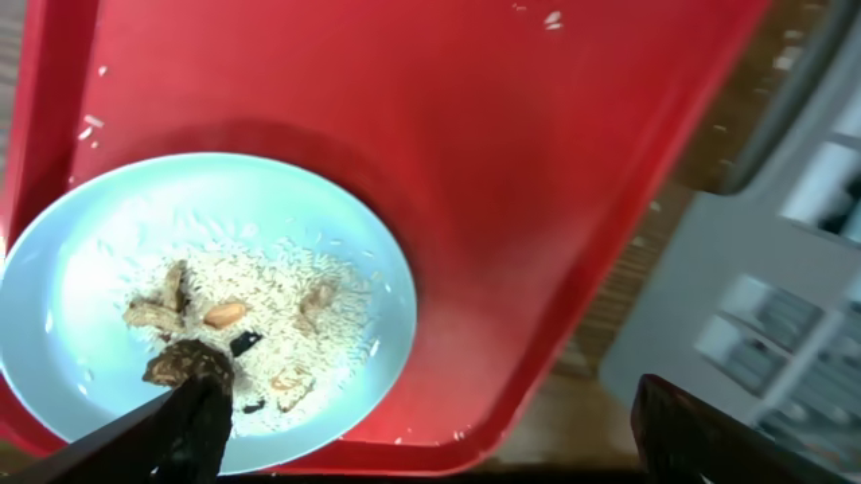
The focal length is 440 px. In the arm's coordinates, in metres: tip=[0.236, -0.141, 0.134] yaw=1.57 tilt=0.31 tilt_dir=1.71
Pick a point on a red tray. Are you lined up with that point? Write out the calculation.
Red tray: at (501, 125)
Spot straight below the gripper: (345, 206)
Offset right in the image ≈ 0.085 m
Offset up in the image ≈ 0.034 m
Image right, in the arm's axes = (cos(yaw), sin(yaw)) = (cos(1.57), sin(1.57)) = (0.001, 1.000)
Image up, in the arm's axes = (-sin(yaw), cos(yaw)) = (-1.000, 0.001)
Move = offset right · image right + offset up · image up = 0.085 · (0.001, 1.000) + 0.034 · (-1.000, 0.001) = (-0.034, 0.085) m
Goal = tip + move = (0.236, -0.141) + (-0.034, 0.085) = (0.202, -0.056) m
Distance to move = √((-0.034)² + 0.085²) = 0.092 m
Lined up (within 0.02 m)? 0.092 ≥ 0.02, so no
